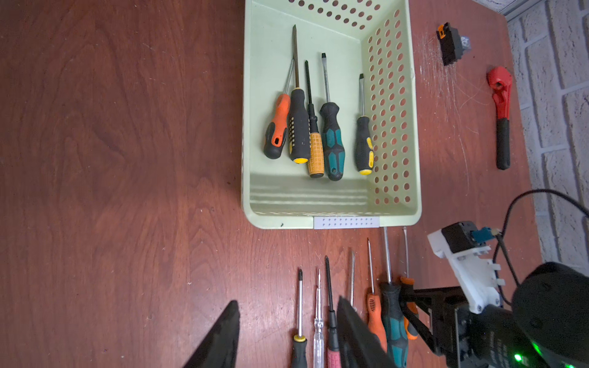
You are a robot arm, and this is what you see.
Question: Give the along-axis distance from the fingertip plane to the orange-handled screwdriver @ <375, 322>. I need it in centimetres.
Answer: 11.3

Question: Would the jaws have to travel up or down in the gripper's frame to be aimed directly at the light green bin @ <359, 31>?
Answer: up

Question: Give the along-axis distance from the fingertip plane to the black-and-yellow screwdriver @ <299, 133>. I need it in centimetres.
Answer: 20.4

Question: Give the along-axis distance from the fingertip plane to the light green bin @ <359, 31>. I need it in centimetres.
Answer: 34.4

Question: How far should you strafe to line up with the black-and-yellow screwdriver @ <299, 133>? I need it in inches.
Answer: right by 0.4

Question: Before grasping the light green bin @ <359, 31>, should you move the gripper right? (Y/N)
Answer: Y

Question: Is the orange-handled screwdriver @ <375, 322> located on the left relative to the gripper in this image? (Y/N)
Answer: N

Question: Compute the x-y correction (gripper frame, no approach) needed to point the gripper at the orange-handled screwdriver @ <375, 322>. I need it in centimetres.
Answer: right by 11.7, then down by 19.9

